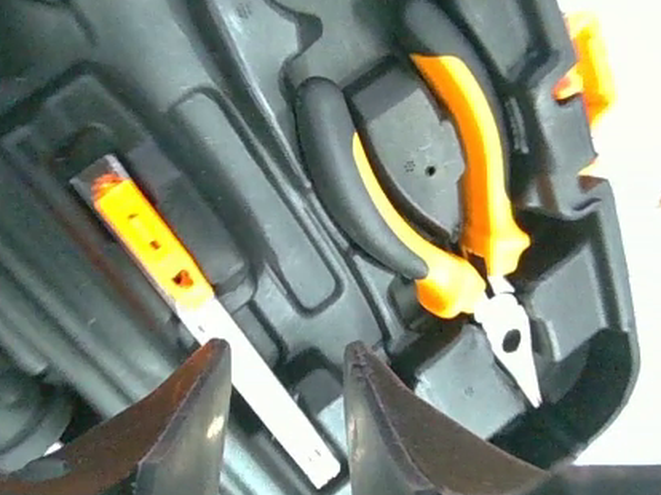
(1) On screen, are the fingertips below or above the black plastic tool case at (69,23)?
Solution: Below
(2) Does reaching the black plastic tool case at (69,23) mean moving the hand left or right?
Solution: Left
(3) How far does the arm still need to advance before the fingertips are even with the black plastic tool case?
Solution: 59 mm
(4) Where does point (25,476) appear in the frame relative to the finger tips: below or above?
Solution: Below
